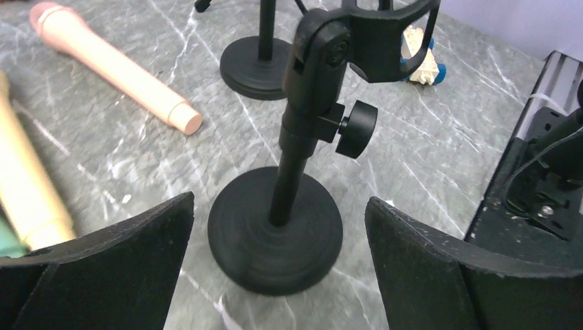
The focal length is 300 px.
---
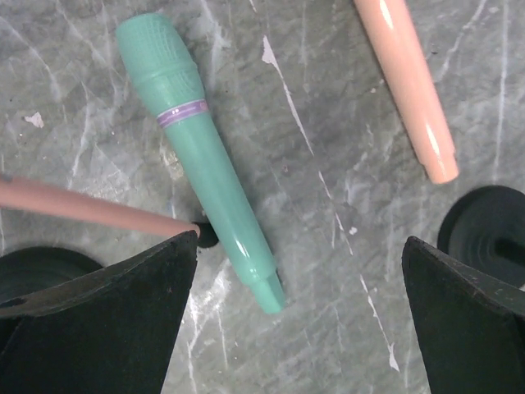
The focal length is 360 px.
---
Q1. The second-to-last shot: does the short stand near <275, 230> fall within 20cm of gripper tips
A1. yes

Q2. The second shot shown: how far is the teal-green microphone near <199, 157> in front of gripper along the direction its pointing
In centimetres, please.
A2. around 9.8cm

